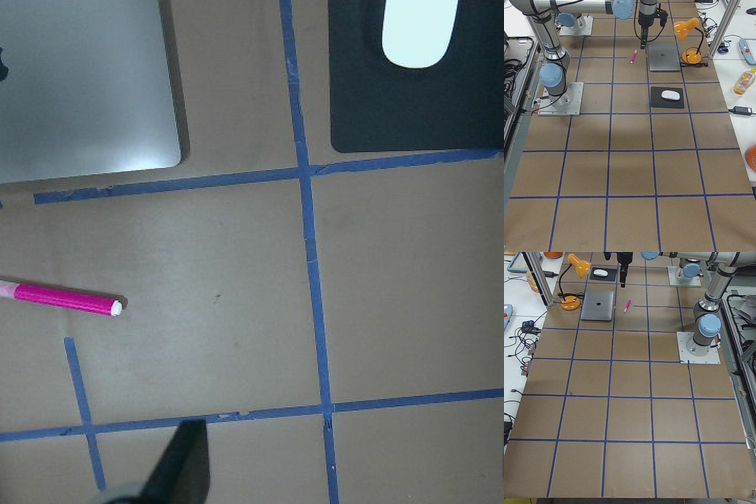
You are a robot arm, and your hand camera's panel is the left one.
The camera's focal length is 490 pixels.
<question>Relative to where the hand is now, is the pen near 53,297 left or right?</question>
<answer>left</answer>
<question>You're trying to reach the mouse near 420,31. Move left or right?</question>
<answer>right</answer>
<question>For the mouse near 420,31, give the up-or-down offset from the gripper's boresight in the wrist image. (Unit: cm)</question>
<answer>22.2 up</answer>
<question>Tell me how much farther the gripper must advance to line up with the mouse near 420,31. (Unit: cm)</question>
<answer>27.5</answer>
